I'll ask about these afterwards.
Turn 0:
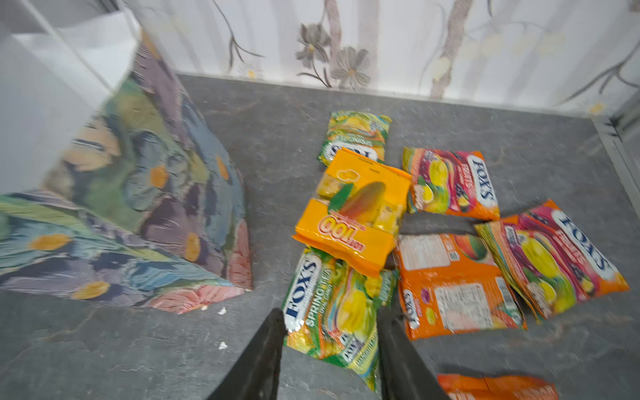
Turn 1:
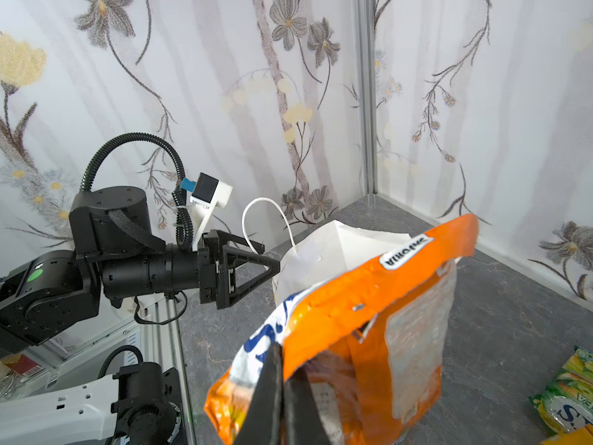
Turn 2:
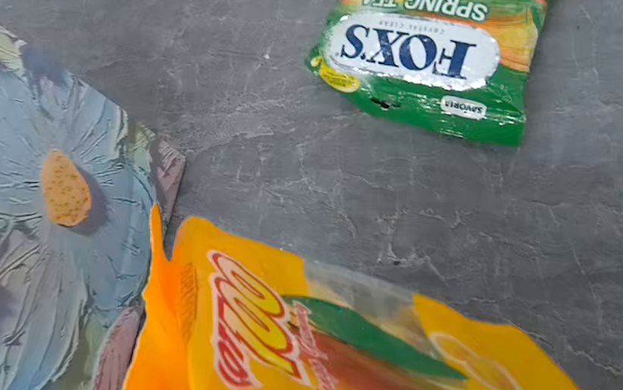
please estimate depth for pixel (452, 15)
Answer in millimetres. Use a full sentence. Pixel (452, 15) is at a depth of 308 mm.
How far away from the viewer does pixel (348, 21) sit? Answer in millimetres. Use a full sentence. The z-distance from the camera to pixel (348, 21) is 329 mm.
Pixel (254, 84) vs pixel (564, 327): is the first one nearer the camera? No.
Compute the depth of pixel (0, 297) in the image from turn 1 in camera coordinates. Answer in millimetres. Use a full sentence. The distance from the camera to pixel (0, 297) in the image from turn 1 is 248 mm.
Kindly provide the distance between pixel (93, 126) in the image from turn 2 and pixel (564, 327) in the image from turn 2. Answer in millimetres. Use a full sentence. distance from pixel (93, 126) in the image from turn 2 to pixel (564, 327) in the image from turn 2 is roughly 254 mm
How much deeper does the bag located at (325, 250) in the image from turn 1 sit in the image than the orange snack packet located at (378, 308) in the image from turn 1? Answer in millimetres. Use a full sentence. The bag located at (325, 250) in the image from turn 1 sits deeper in the scene than the orange snack packet located at (378, 308) in the image from turn 1, by 312 mm.
